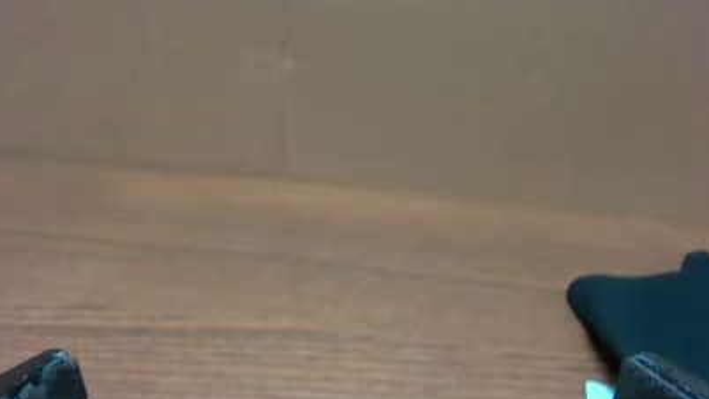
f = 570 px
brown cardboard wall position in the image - (353, 16)
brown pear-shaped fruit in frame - false
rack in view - false
